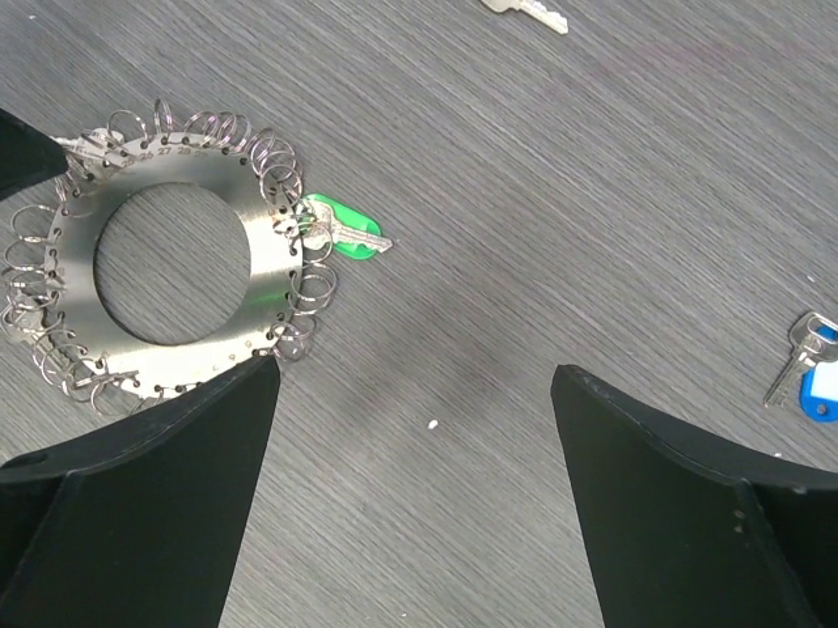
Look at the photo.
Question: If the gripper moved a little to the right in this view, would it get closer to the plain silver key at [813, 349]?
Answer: Yes

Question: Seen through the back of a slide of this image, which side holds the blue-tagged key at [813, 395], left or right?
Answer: Left

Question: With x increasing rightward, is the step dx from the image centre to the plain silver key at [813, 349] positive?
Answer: Yes

